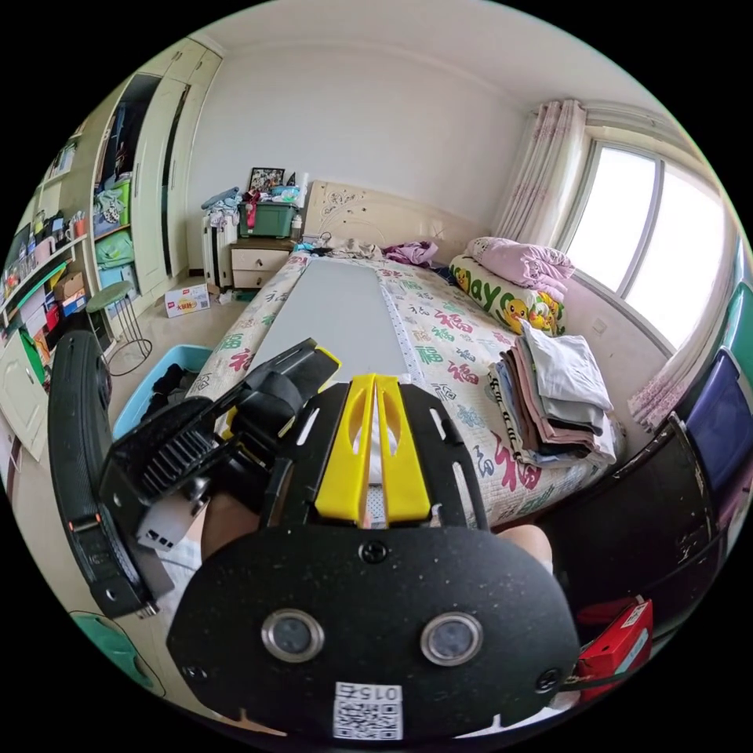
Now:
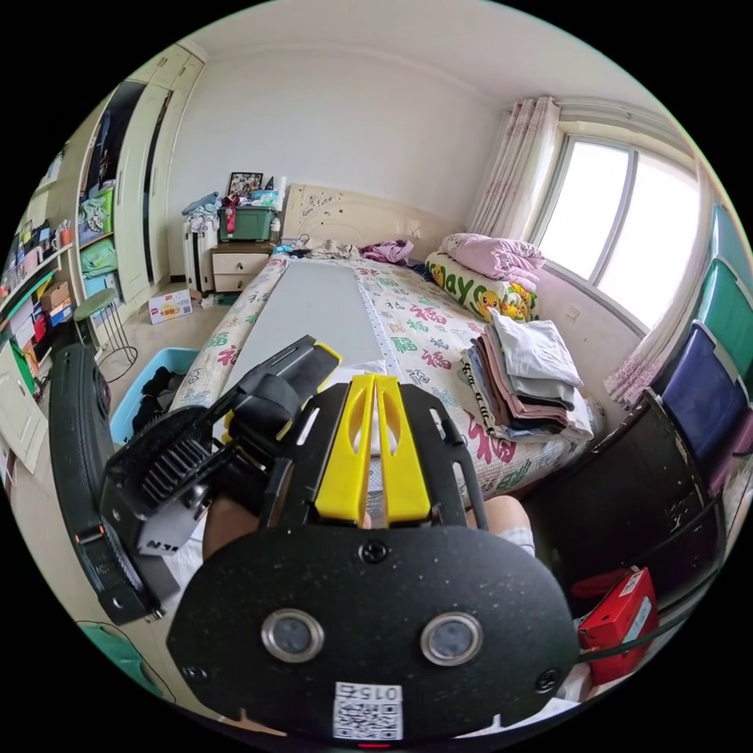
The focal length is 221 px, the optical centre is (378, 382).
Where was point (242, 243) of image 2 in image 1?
[262, 239]
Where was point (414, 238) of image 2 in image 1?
[438, 240]
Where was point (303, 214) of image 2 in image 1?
[325, 212]
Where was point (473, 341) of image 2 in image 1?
[502, 355]
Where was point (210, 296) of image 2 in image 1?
[228, 291]
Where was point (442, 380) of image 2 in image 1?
[469, 396]
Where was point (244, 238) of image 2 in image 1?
[264, 234]
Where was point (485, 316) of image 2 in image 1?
[513, 326]
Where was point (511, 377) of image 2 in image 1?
[543, 398]
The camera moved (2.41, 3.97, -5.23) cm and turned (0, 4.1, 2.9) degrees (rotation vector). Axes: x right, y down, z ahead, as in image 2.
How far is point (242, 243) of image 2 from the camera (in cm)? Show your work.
In image 1: (262, 239)
Lens distortion: too large to triangulate
Depth by eye ≈ 164.6 cm
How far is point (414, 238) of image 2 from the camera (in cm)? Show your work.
In image 1: (438, 240)
Lens distortion: too large to triangulate
Depth by eye ≈ 225.4 cm
